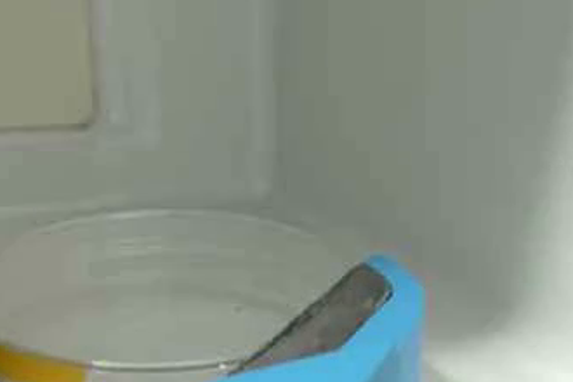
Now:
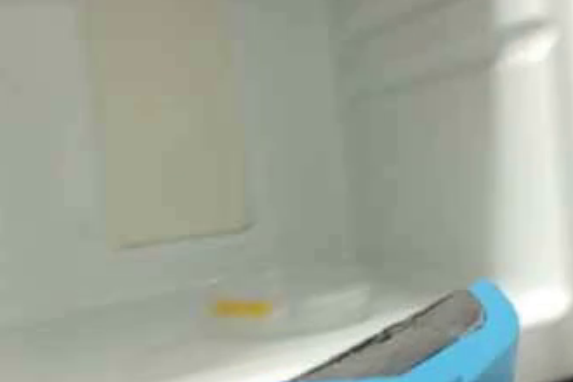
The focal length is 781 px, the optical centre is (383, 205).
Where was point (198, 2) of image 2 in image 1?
out of view
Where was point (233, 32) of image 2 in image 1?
out of view
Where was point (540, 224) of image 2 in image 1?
out of view
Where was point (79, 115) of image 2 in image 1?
out of view
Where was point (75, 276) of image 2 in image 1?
out of view
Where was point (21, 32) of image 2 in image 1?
out of view
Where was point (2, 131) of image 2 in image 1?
out of view
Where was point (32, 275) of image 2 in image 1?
out of view
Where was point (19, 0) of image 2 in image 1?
out of view
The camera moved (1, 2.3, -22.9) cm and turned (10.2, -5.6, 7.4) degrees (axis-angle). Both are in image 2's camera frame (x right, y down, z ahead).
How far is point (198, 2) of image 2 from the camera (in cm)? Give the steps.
In image 1: out of view, so can't triangulate
Depth ≈ 54.3 cm
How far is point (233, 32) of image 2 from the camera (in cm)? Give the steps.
In image 1: out of view, so can't triangulate
Depth ≈ 55.2 cm
